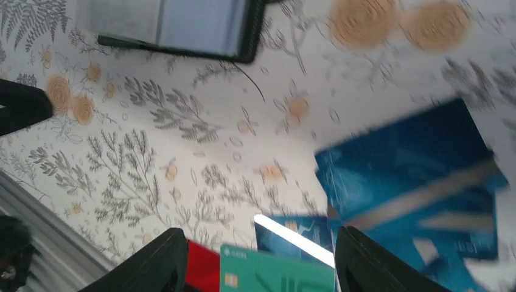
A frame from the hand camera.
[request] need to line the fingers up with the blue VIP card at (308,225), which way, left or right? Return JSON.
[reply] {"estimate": "right"}
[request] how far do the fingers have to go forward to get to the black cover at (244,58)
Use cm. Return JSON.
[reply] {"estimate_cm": 12.1}
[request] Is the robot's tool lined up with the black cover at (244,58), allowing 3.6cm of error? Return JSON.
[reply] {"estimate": false}
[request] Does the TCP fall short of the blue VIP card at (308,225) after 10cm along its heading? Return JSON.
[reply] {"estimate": false}
